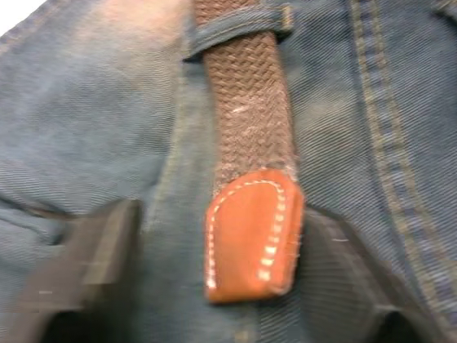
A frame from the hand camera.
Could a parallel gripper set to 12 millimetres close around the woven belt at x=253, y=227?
No
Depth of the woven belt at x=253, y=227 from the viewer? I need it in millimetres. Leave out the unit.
85
